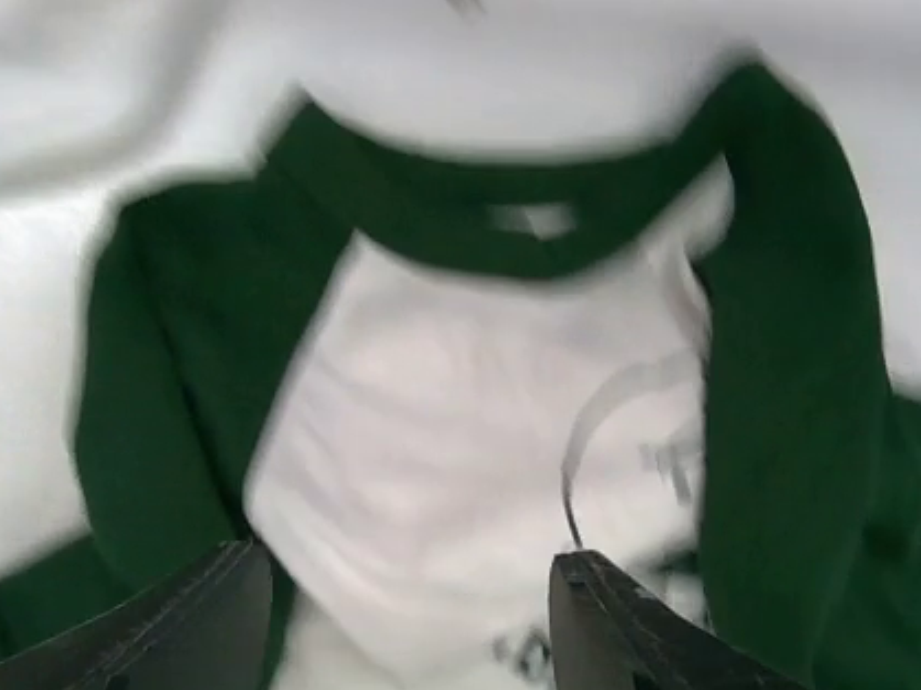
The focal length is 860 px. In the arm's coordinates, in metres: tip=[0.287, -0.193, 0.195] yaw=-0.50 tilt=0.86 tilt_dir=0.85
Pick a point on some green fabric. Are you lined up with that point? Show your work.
Green fabric: pixel (908, 622)
Spot straight below the gripper: (325, 500)
Gap right in the picture ~ 0.210 m
Gap up in the picture ~ -0.047 m
Picture right, in the arm's axes = (cos(yaw), sin(yaw)) = (cos(-0.50), sin(-0.50)) = (0.878, -0.479)
Picture up, in the arm's axes = (-sin(yaw), cos(yaw)) = (0.479, 0.878)
Move = gap right * picture right + gap up * picture up = 0.210 * (0.878, -0.479) + (-0.047) * (0.479, 0.878) = (0.162, -0.142) m
New position = tip + move = (0.287, -0.193) + (0.162, -0.142) = (0.449, -0.335) m
Distance to move = sqrt(0.162**2 + (-0.142)**2) = 0.215 m
Lined up (within 0.02 m)? 0.215 >= 0.02, so no
